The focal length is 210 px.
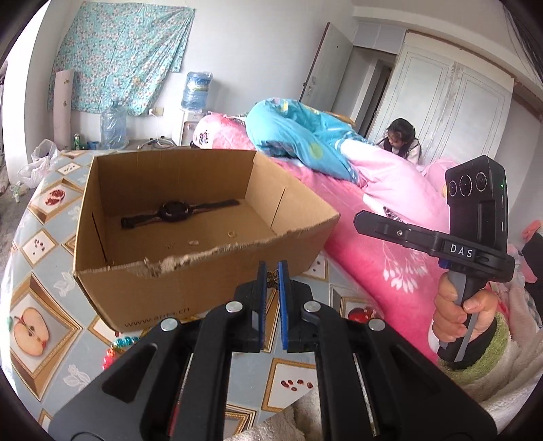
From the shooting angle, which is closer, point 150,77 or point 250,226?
point 250,226

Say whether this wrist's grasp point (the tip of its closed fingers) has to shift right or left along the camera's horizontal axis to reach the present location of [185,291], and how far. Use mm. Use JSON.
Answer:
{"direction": "left", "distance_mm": 80}

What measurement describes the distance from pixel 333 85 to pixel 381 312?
3.148m

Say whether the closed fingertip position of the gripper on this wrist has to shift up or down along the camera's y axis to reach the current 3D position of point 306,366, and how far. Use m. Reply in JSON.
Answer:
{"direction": "down", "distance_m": 0.143}

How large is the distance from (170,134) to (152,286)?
7.374 feet

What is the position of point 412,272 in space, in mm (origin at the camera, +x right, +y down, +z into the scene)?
(286, 115, 346)

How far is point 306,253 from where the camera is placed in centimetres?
28.0

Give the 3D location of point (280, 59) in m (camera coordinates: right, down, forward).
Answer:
(0.088, -1.830, 1.935)

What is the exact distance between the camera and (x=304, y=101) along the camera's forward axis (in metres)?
2.424

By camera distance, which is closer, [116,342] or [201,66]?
[116,342]

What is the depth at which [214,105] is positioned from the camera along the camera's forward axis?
1.968 meters

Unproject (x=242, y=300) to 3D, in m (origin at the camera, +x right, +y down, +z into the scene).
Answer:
(-0.013, 0.037, 0.086)

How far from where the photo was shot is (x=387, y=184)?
0.570 m

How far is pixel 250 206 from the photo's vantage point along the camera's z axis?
1.432 ft

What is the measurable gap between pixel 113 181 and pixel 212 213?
192 mm

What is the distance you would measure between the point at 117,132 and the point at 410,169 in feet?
6.968

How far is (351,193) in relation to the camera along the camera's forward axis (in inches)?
24.11

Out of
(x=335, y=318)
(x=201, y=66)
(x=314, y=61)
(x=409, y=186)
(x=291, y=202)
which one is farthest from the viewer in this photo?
(x=314, y=61)

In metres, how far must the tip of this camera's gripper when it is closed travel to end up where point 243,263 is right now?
0.073

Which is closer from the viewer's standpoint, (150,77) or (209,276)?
(209,276)

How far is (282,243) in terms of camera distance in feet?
0.714

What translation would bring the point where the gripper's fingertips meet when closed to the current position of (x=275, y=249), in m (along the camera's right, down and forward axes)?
(0.003, 0.001, 0.088)

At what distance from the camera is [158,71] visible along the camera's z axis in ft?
4.563

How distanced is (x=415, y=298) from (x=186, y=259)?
15.25 inches

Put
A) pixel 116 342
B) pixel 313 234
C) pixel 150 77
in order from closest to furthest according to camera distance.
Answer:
pixel 116 342
pixel 313 234
pixel 150 77

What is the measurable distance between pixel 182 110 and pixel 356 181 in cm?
179.3

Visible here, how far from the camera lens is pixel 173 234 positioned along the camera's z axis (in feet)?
0.992
